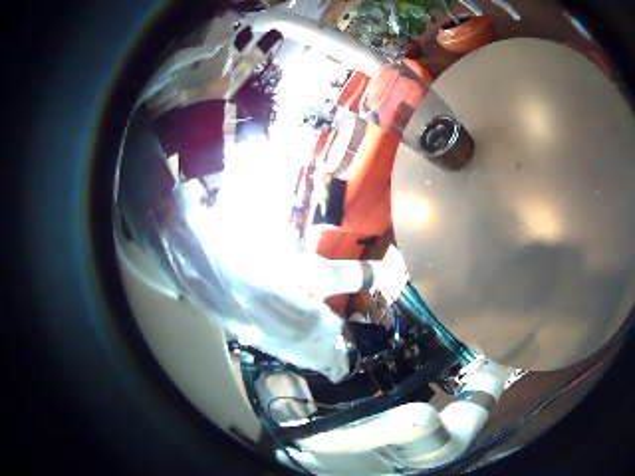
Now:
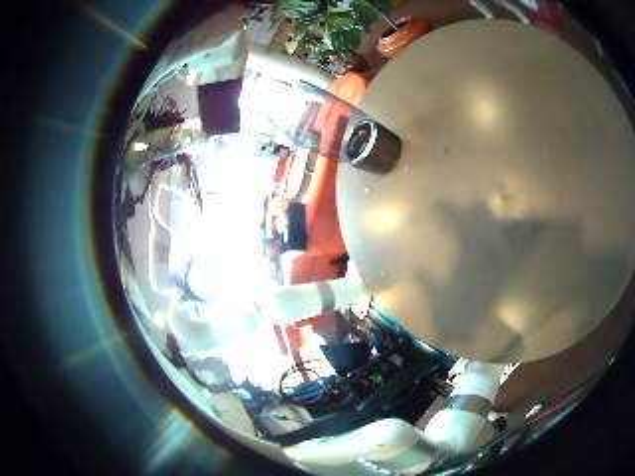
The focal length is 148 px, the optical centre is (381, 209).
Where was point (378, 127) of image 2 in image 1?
[460, 126]
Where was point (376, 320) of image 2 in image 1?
[403, 307]
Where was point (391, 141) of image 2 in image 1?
[468, 142]
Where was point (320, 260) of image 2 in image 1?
[349, 238]
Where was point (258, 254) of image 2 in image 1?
[287, 220]
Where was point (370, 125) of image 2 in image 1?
[452, 122]
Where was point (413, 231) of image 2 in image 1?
[471, 232]
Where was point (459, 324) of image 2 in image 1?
[490, 324]
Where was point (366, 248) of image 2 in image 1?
[417, 239]
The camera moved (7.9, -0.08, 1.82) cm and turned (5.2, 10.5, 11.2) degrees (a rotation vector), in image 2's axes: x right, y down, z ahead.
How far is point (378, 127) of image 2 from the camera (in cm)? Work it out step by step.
Match in image 1: (460, 126)
Lens distortion: too large to triangulate
Depth by eye ≈ 27.7 cm
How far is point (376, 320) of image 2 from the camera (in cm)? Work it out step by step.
Match in image 1: (403, 307)
Lens distortion: too large to triangulate
Depth by eye ≈ 42.0 cm
